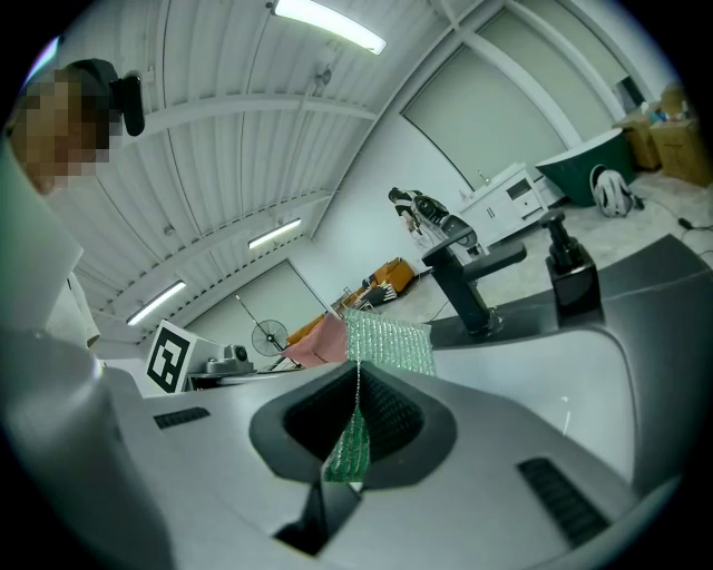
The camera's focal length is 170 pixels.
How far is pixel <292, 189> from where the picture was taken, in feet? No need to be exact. Maybe 9 ft.
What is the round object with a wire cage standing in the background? A fan
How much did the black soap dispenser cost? Can't tell from the photo.
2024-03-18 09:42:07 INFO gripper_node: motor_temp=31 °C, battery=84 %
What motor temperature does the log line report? 31 °C
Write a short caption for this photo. Gripper holding a green cloth near a sink
